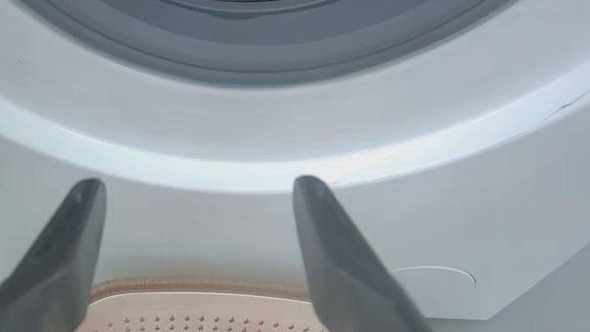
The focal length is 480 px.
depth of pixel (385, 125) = 13 in.
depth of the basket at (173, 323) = 16 in.
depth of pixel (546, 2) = 11 in.
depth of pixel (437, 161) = 13 in.
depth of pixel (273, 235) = 15 in.
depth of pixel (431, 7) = 10 in.
